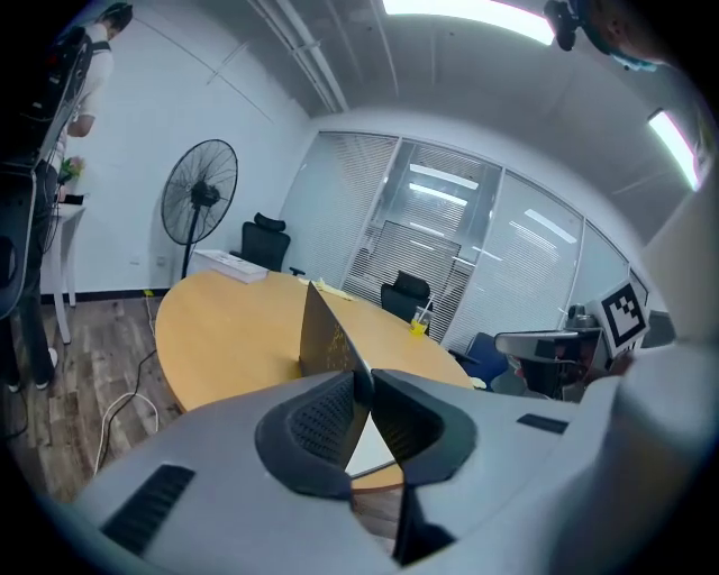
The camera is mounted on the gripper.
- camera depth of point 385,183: 1.528 m
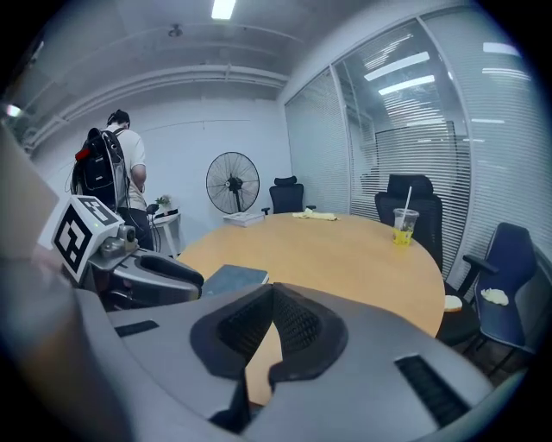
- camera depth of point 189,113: 1.496 m
